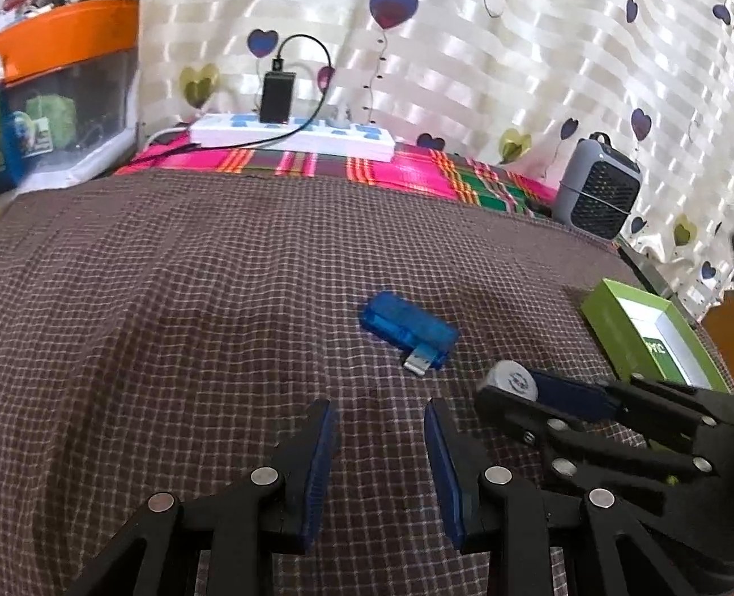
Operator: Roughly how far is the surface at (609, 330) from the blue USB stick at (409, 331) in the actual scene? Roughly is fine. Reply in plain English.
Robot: The estimated distance from the blue USB stick at (409, 331) to the surface at (609, 330) is 7 inches.
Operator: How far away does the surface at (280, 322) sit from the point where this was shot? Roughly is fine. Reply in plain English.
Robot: Looking through the camera, the surface at (280, 322) is about 7 inches away.
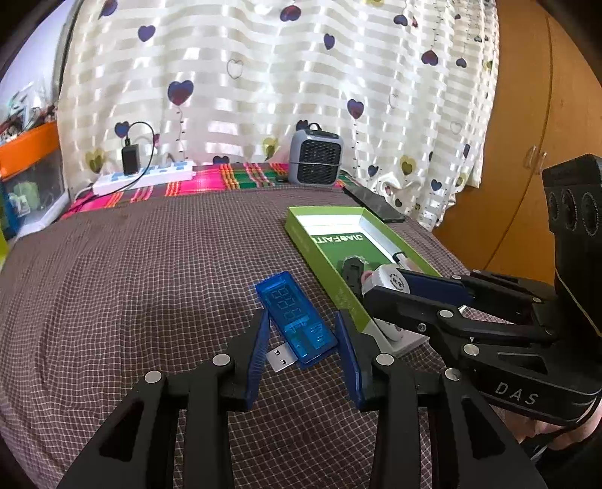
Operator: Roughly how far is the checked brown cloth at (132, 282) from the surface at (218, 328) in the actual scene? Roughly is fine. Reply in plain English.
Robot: The estimated distance from the surface at (218, 328) to the checked brown cloth at (132, 282) is 5 inches.
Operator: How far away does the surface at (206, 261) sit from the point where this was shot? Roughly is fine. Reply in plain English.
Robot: Looking through the camera, the surface at (206, 261) is about 10 inches away.
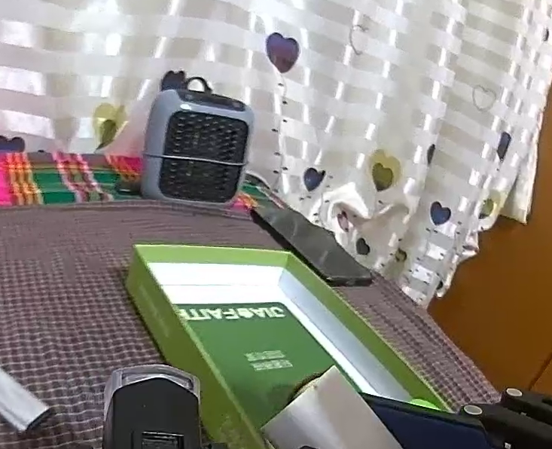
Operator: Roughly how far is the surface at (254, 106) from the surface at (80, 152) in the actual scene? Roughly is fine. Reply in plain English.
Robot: The estimated distance from the surface at (80, 152) to the surface at (254, 106) is 11 inches.
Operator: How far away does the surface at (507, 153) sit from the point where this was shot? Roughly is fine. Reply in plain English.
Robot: Looking through the camera, the surface at (507, 153) is about 36 inches away.
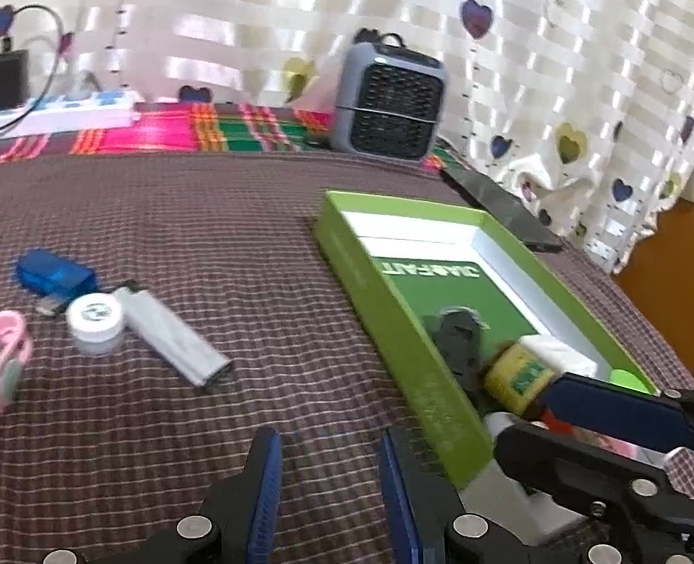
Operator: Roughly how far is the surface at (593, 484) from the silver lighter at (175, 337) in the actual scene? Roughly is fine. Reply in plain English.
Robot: The estimated distance from the silver lighter at (175, 337) to the surface at (593, 484) is 7 inches.
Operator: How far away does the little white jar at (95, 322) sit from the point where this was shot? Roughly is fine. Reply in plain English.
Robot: Looking through the camera, the little white jar at (95, 322) is about 7 inches away.
